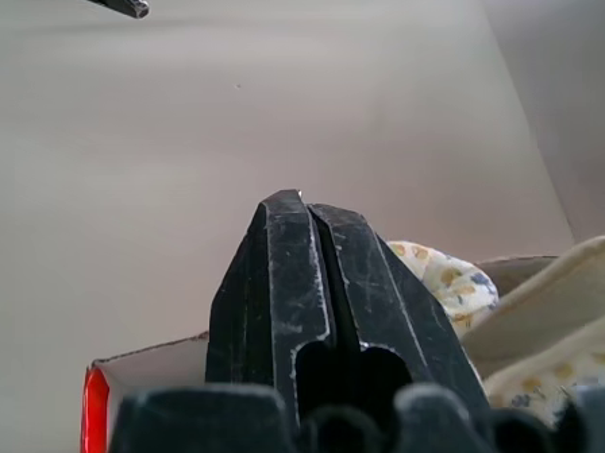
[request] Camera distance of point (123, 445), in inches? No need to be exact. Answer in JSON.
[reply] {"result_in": 2}
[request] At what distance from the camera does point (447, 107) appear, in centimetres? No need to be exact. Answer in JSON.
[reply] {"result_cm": 28}
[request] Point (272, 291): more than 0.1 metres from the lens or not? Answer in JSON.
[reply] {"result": false}
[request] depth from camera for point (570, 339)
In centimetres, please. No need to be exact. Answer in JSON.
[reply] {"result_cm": 15}
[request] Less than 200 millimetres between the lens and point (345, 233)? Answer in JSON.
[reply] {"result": true}
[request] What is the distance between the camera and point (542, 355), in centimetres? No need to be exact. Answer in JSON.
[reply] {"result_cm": 15}
